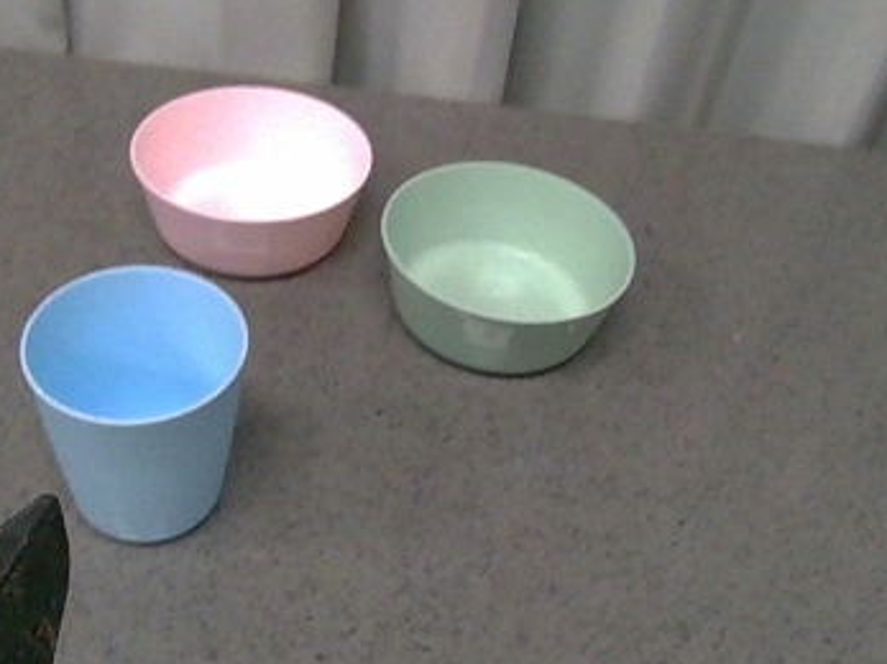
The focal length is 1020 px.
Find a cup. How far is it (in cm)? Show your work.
Location: (134, 348)
Edges: (134, 266), (134, 542)
Size in the image = 542 - 266 = 276 px
Real size ≈ 10.1 cm
Distance = focal length * real size / size in the image = 1020 * 10.1 / 276 = 37.3 cm
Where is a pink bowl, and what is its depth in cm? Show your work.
Location: (254, 174)
Edges: (141, 182), (364, 182)
Size in the image = 364 - 141 = 223 px
Real size ≈ 11.3 cm
Distance = focal length * real size / size in the image = 1020 * 11.3 / 223 = 51.7 cm
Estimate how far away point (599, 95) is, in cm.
68.2
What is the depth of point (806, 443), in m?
0.457
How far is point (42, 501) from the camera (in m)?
0.097
